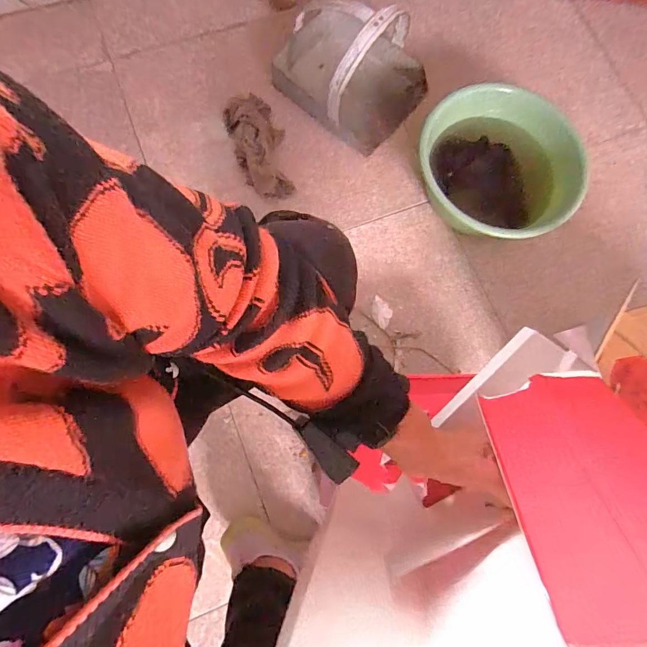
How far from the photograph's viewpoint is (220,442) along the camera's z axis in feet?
2.565

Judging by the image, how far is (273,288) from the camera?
0.292m

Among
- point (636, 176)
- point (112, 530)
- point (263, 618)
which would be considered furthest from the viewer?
point (636, 176)

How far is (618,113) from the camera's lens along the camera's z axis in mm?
994

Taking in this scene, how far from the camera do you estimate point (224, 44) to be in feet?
3.275

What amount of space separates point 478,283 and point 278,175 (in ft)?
1.628

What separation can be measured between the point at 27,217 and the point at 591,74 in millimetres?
1302

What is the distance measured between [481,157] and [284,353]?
790mm

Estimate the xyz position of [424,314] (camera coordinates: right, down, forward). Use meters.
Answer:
(0.216, -0.018, 0.871)

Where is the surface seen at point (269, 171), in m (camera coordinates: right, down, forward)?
(-0.115, -0.325, 0.872)

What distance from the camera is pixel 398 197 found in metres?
0.915

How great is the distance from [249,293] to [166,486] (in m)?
0.129

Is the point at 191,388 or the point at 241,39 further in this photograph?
the point at 241,39

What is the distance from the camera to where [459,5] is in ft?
3.364

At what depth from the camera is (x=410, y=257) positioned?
0.887 metres

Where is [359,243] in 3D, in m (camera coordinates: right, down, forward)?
(0.079, -0.174, 0.888)

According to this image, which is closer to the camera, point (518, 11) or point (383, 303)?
point (383, 303)

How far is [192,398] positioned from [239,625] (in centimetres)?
29.9

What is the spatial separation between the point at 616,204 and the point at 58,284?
116.5 cm

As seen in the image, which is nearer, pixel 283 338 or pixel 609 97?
pixel 283 338

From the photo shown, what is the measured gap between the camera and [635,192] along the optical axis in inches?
38.04

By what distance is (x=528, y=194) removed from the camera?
0.897 metres

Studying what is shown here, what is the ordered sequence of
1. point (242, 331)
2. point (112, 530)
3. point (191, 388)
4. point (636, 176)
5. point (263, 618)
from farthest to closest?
point (636, 176) → point (263, 618) → point (191, 388) → point (242, 331) → point (112, 530)
